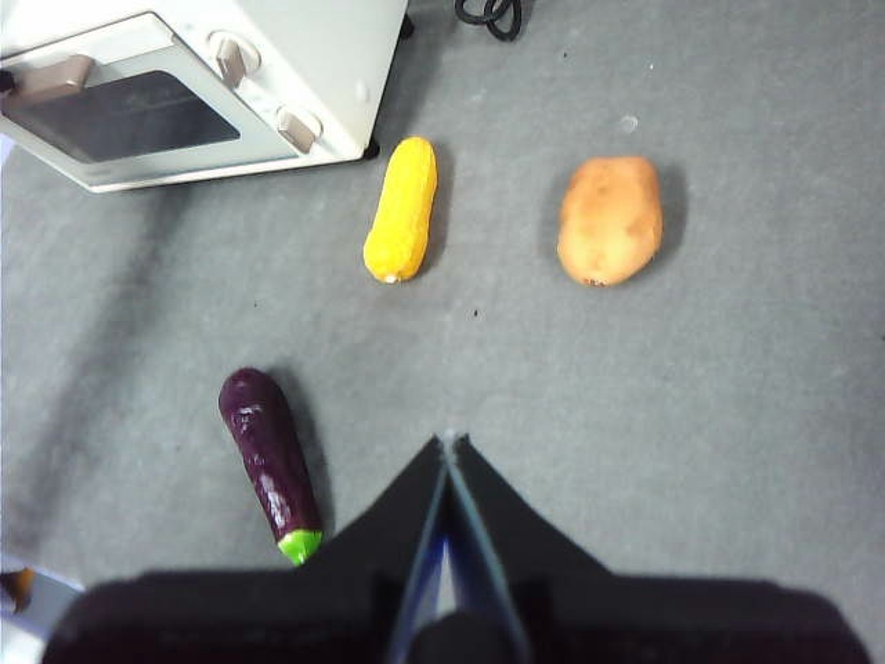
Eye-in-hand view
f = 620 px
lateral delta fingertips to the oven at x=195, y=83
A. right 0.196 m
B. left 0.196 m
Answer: B. left 0.196 m
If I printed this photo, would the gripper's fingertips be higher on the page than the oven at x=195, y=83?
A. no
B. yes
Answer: A. no
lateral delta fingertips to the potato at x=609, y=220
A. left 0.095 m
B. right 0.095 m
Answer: B. right 0.095 m
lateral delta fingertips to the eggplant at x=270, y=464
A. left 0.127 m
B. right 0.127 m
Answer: A. left 0.127 m
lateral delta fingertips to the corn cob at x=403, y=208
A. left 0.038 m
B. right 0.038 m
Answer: A. left 0.038 m
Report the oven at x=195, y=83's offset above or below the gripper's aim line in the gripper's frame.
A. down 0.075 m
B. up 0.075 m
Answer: B. up 0.075 m
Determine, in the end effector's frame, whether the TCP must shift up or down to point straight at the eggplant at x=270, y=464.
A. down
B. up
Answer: A. down
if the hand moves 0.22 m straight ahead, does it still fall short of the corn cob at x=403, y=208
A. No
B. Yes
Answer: B. Yes
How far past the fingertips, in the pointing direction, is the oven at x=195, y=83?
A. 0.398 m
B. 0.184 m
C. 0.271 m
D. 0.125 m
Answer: A. 0.398 m
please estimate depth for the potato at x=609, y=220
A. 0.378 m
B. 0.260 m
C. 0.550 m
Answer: A. 0.378 m
